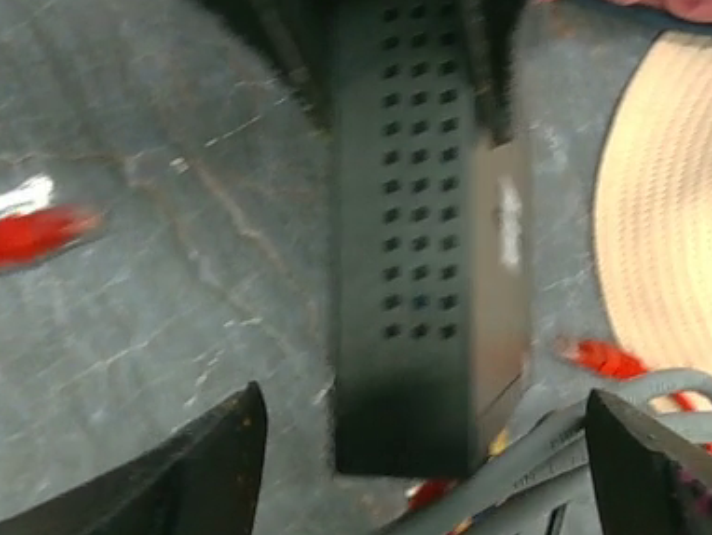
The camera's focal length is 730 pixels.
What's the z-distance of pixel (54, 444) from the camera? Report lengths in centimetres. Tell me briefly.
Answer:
The range from the camera to pixel (54, 444) is 25.3 cm.
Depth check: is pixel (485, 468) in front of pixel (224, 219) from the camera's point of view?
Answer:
yes
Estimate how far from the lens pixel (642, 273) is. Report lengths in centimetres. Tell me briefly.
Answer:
The distance between the lens and pixel (642, 273) is 32.5 cm.
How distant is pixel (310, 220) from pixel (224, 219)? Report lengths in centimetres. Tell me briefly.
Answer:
The Euclidean distance from pixel (224, 219) to pixel (310, 220) measures 3.3 cm.
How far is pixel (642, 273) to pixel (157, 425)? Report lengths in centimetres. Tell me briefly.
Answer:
As the crow flies, pixel (642, 273) to pixel (157, 425) is 21.8 cm.
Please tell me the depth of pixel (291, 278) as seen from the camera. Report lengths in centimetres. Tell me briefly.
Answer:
Pixel (291, 278) appears at a camera distance of 28.5 cm.
